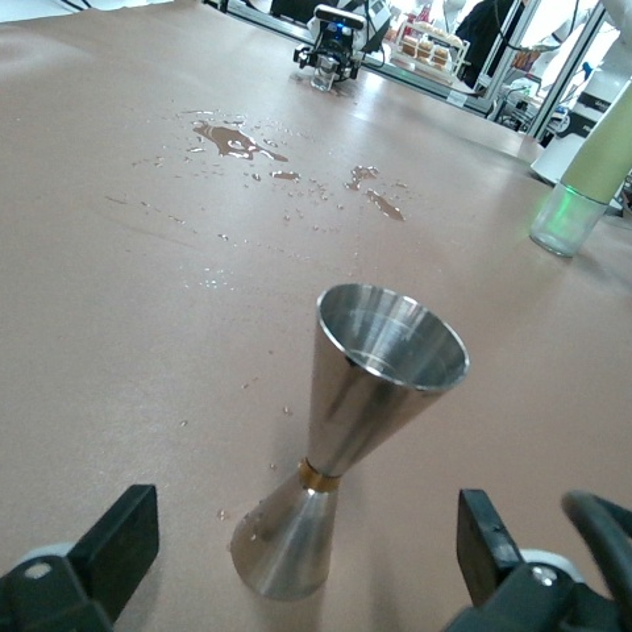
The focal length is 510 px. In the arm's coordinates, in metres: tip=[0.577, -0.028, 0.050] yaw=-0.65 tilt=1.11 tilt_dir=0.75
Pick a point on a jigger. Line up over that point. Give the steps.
Jigger: at (386, 358)
Where the gripper would land: (307, 514)
Gap right in the picture ≈ 0.012 m
Gap up in the picture ≈ 0.032 m
Picture right, in the arm's axes = (cos(yaw), sin(yaw)) = (cos(-0.65), sin(-0.65)) = (0.796, -0.605)
Picture up, in the arm's axes = (-sin(yaw), cos(yaw)) = (0.605, 0.796)
Move = gap right × picture right + gap up × picture up = 0.012 × (0.796, -0.605) + 0.032 × (0.605, 0.796) = (0.029, 0.018) m
Goal = tip + move = (0.577, -0.028) + (0.029, 0.018) = (0.606, -0.010) m
Distance to move = √(0.029² + 0.018²) = 0.034 m
Lined up to begin with (within 0.02 m)? 0.034 ≥ 0.02, so no
